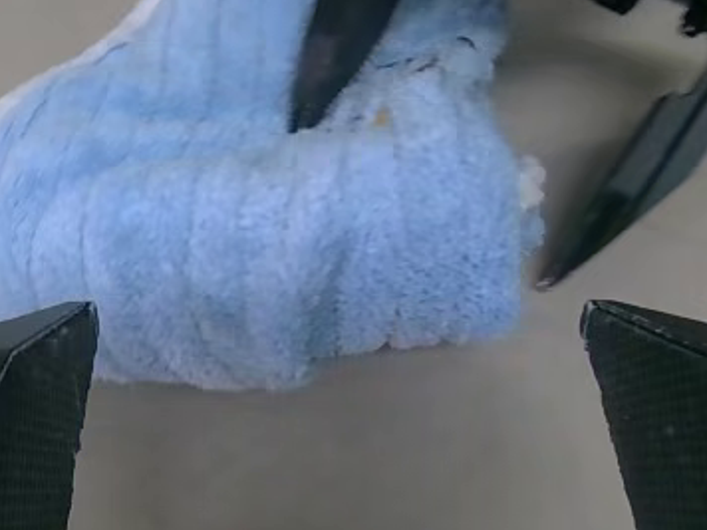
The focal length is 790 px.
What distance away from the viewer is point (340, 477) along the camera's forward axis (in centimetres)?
17.1

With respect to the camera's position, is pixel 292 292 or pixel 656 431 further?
pixel 292 292

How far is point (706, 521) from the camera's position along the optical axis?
0.080m

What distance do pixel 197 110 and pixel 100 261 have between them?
0.178 ft

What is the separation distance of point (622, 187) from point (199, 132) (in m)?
0.099

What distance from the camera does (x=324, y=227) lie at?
154 mm

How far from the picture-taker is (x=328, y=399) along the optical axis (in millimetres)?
182

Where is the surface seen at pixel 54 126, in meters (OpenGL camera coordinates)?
(-0.072, 0.034, -0.182)

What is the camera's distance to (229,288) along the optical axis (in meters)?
0.155

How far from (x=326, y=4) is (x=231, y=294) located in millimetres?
81

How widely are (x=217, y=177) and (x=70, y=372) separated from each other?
76 millimetres

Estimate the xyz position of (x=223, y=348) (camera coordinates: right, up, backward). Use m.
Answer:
(-0.027, -0.017, -0.161)

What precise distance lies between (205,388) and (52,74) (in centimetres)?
9.4

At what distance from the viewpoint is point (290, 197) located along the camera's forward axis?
155 millimetres

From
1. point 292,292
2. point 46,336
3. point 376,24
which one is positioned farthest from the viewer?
point 376,24

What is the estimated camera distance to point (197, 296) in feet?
0.513

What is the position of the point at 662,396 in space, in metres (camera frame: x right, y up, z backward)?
(0.033, -0.014, -0.089)

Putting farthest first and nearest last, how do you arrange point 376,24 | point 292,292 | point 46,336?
point 376,24 → point 292,292 → point 46,336

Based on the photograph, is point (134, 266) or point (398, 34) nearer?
point (134, 266)

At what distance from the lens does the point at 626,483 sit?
0.097 metres

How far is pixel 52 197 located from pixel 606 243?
0.127m

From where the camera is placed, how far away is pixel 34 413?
78mm

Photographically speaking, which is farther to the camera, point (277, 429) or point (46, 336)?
point (277, 429)
